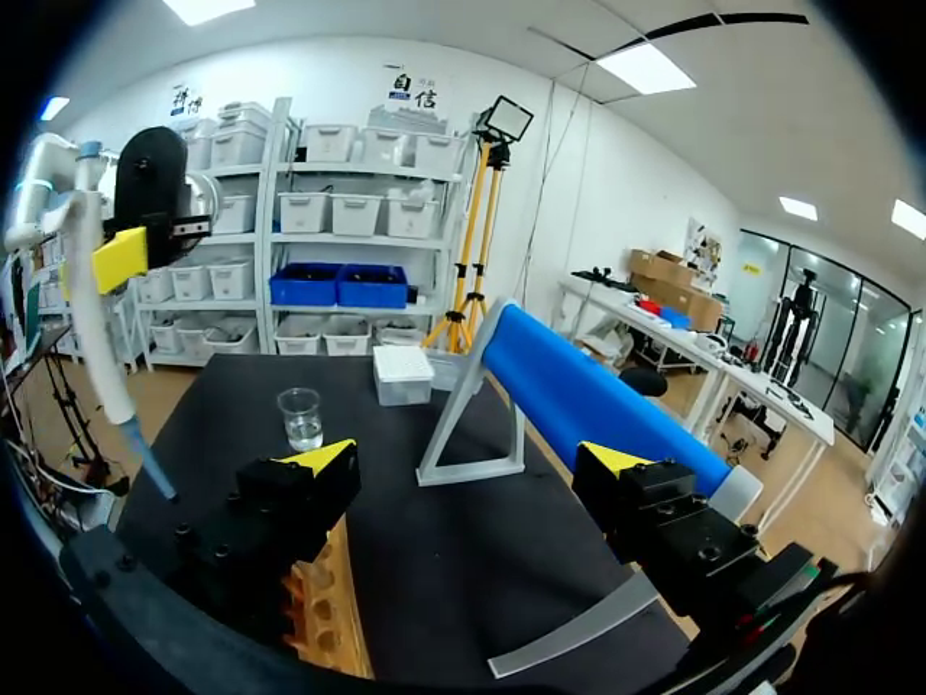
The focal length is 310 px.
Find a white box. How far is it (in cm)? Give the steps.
Pixel: (402, 372)
Edge pixels: (375, 376), (433, 376)
Size in the image = 433 - 375 = 58 px
Actual size ≈ 10.8 cm
Depth = focal length * actual size / size in the image = 310 * 10.8 / 58 = 57.7 cm
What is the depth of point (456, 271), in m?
1.895
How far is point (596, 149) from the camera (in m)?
2.359
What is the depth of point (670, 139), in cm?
230.4
